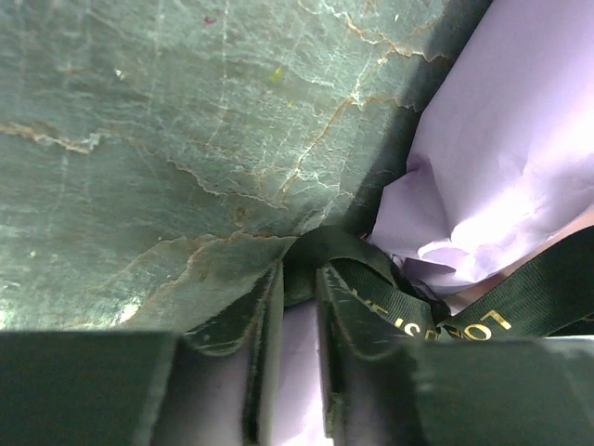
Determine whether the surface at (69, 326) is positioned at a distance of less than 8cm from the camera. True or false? False.
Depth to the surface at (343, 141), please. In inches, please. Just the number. 5.6
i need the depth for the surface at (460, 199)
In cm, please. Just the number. 12.5
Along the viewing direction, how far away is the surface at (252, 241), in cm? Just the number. 13.8
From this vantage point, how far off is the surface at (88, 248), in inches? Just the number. 3.8
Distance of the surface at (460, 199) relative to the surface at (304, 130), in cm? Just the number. 5.9
